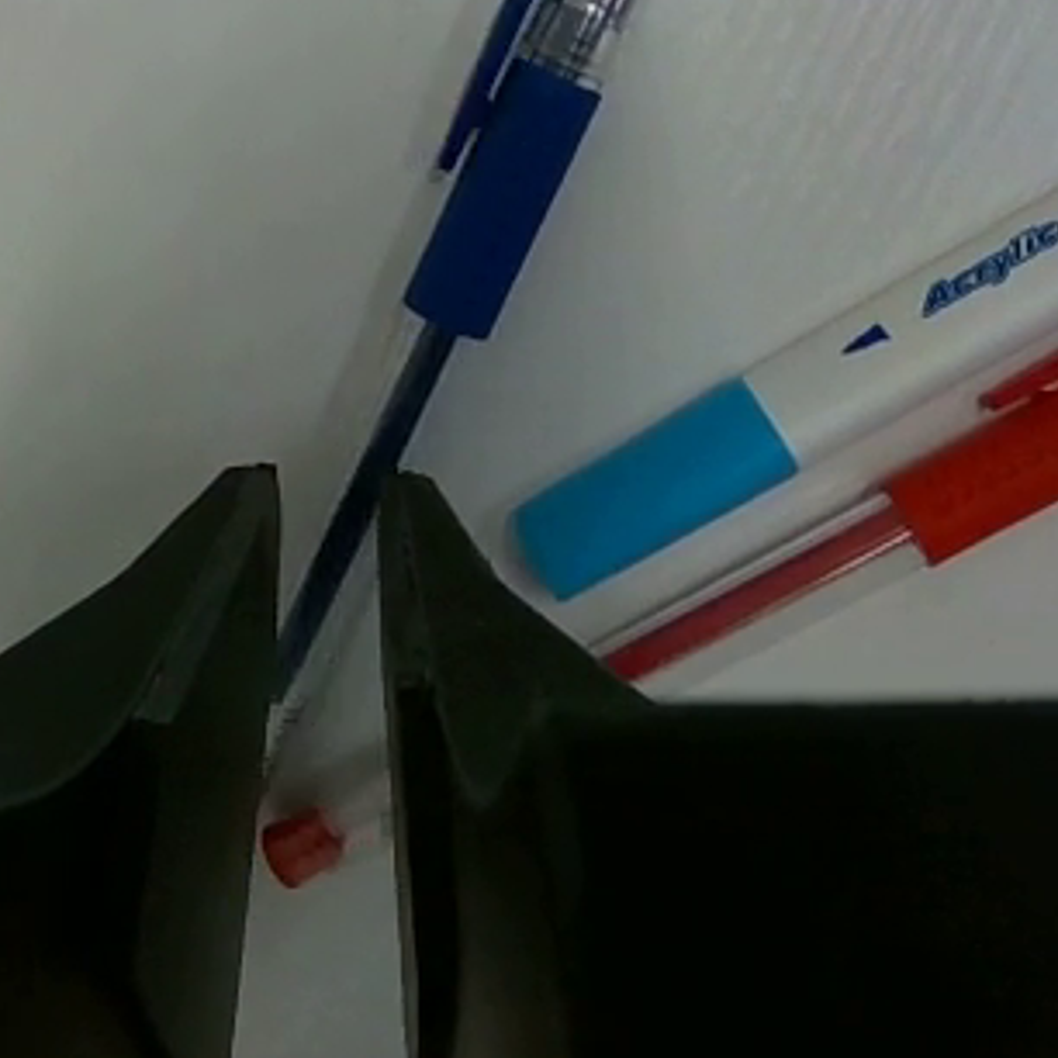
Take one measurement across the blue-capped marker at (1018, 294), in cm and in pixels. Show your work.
Physical size ≈ 1.4 cm
Opposite edges: (983, 233), (1046, 340)
Size in the image = √((1046 − 983)² + (340 − 233)²) = 124 px
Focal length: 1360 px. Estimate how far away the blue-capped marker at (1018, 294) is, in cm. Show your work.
Depth = focal length × physical size ÷ size in the image = 1360 × 1.4 ÷ 124 = 15.4 cm
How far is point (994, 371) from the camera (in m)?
0.150
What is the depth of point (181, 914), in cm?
8.4
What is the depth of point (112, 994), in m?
0.065
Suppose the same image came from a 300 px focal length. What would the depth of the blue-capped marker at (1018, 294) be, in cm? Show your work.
Depth = focal length × physical size ÷ size in the image = 300 × 1.4 ÷ 124 = 3.4 cm
